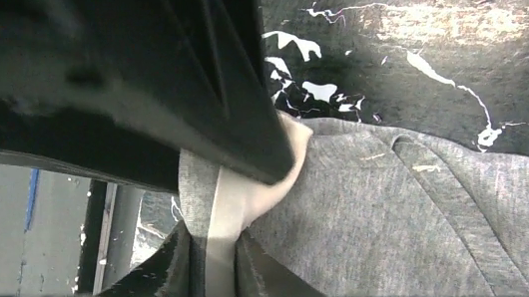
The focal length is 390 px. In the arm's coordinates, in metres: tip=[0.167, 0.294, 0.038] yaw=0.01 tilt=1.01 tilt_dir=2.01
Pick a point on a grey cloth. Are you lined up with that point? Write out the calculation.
Grey cloth: at (392, 212)
Going straight down, the gripper lands at: (251, 225)
Gap right in the image ≈ 0.059 m
Gap up in the image ≈ 0.007 m
Image right, in the arm's axes = (cos(yaw), sin(yaw)) = (cos(0.01), sin(0.01)) = (1.000, 0.010)
Image up, in the arm's axes = (-sin(yaw), cos(yaw)) = (-0.010, 1.000)
Move = gap right × image right + gap up × image up = 0.059 × (1.000, 0.010) + 0.007 × (-0.010, 1.000) = (0.059, 0.008) m
Goal = tip + move = (0.167, 0.294) + (0.059, 0.008) = (0.226, 0.302) m
Length of the move = √(0.059² + 0.008²) = 0.060 m
Lined up (within 0.02 m)? 0.060 ≥ 0.02, so no
